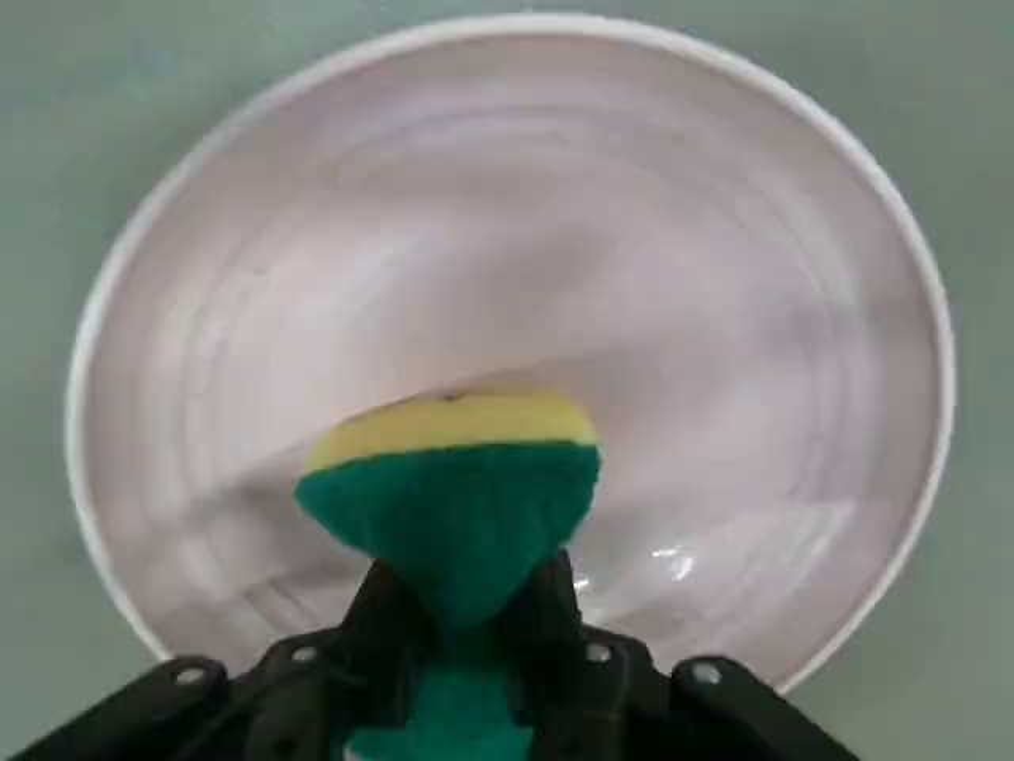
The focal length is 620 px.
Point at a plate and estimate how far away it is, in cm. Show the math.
Position in the image: (713, 316)
Opposite edges: (81, 329), (950, 361)
Size in pixels = sqrt((950 - 81)**2 + (361 - 329)**2) = 870 px
Actual size ~ 18.8 cm
Depth = focal length * actual size / size in pixels = 620 * 18.8 / 870 = 13.4 cm
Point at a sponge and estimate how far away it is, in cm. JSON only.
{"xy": [450, 498], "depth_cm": 13.0}
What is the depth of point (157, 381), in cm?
13.7
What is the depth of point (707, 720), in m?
0.090
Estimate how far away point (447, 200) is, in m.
0.133
